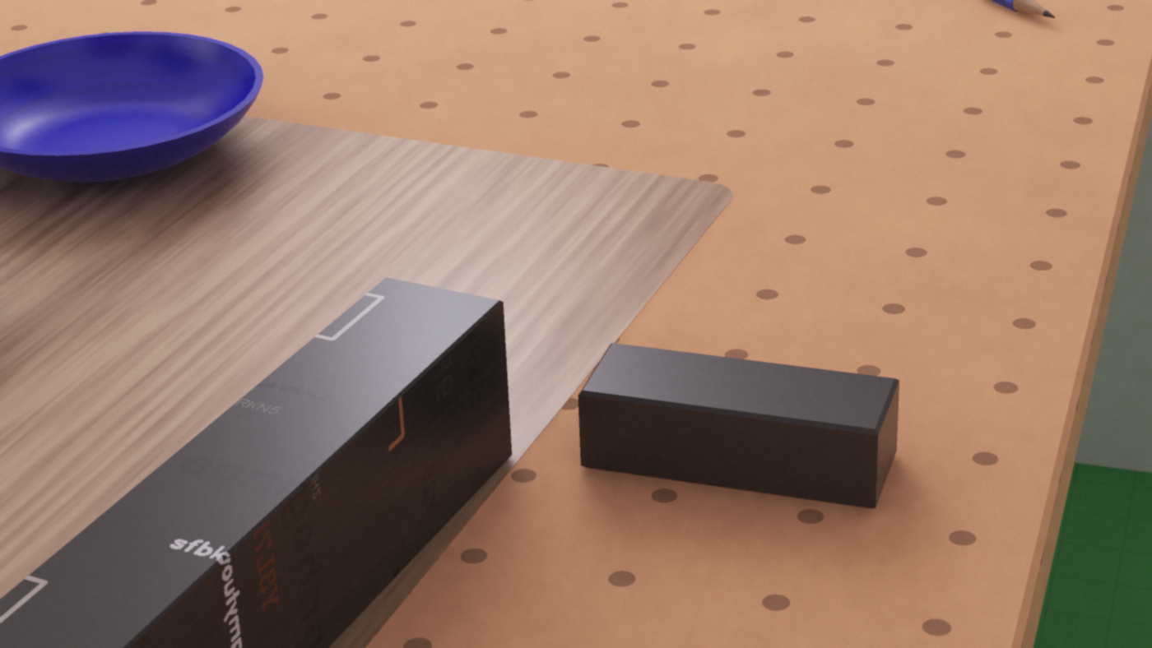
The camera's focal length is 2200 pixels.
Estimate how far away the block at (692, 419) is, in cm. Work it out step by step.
True size ≈ 8.8 cm
Edge pixels: (579, 405), (896, 445)
Size in the image = sqrt((896 - 579)^2 + (445 - 405)^2) = 320 px
Depth = focal length * true size / size in the image = 2200 * 8.8 / 320 = 60.5 cm
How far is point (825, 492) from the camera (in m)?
0.599
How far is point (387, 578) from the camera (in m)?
0.571
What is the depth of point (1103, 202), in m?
0.760
